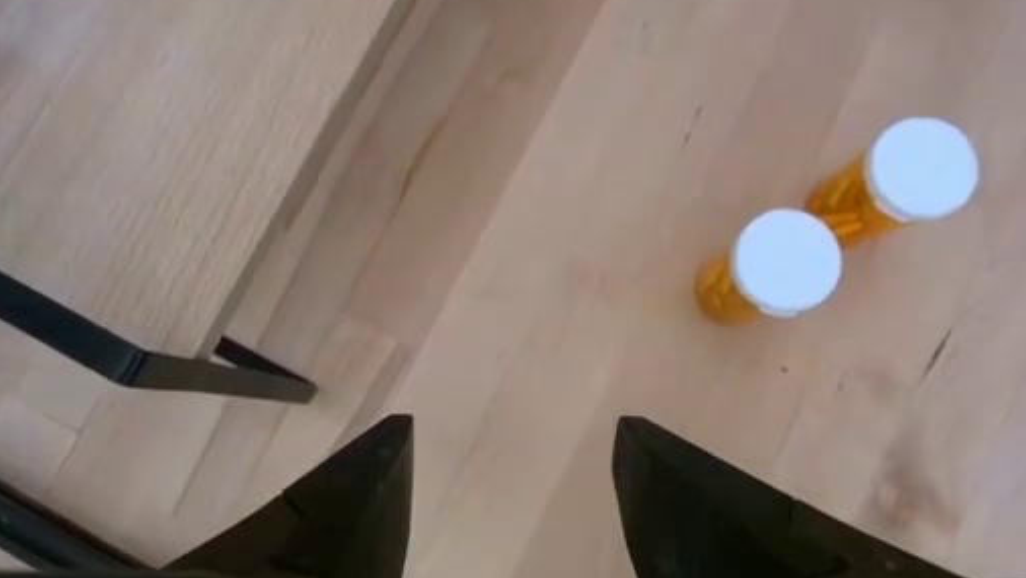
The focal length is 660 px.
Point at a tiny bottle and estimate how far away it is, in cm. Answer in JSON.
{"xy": [909, 183], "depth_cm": 27.5}
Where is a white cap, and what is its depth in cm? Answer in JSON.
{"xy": [787, 246], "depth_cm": 27.1}
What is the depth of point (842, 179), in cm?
32.0
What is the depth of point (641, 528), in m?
0.091
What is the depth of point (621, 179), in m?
0.344
